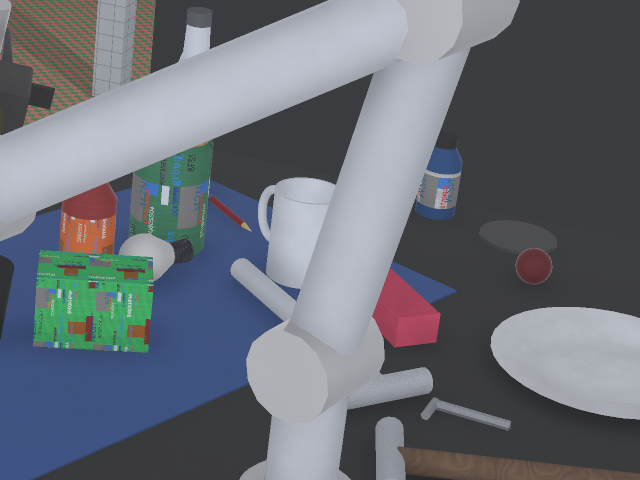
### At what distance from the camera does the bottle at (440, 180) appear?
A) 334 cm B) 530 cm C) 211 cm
C

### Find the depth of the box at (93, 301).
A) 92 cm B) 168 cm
B

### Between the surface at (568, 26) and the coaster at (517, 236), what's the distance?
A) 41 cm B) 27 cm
B

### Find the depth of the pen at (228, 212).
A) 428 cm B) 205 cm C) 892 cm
B

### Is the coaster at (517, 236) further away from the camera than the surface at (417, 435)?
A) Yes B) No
A

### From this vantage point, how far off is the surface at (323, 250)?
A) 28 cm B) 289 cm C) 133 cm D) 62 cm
C

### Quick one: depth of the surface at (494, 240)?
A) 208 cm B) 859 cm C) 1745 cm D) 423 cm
A

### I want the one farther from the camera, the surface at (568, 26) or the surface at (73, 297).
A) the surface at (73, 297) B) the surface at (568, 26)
B

